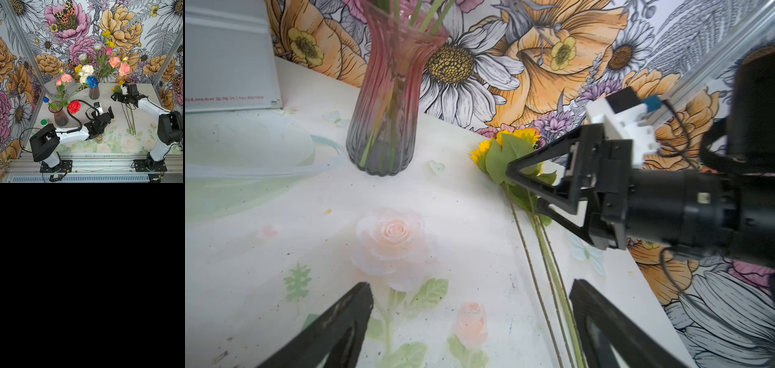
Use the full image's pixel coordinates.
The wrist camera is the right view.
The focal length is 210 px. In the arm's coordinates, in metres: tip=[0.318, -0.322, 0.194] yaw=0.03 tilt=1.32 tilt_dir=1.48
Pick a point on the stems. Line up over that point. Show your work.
Stems: pixel (543, 252)
Spot straight below the gripper: (399, 361)
Error right in the image ≈ 0.226 m
Error up in the image ≈ 0.160 m
Image right, in the arm's axes = (cos(yaw), sin(yaw)) = (cos(0.03), sin(0.03)) = (1.000, 0.030)
Image up, in the arm's axes = (-sin(yaw), cos(yaw)) = (-0.030, 1.000)
Move = error right × image right + error up × image up = 0.226 × (1.000, 0.030) + 0.160 × (-0.030, 1.000) = (0.221, 0.167) m
Goal = tip + move = (0.318, -0.322) + (0.221, 0.167) = (0.539, -0.155) m
Distance to move = √(0.221² + 0.167²) = 0.277 m
Already lined up (within 0.02 m)? 0.277 ≥ 0.02, so no
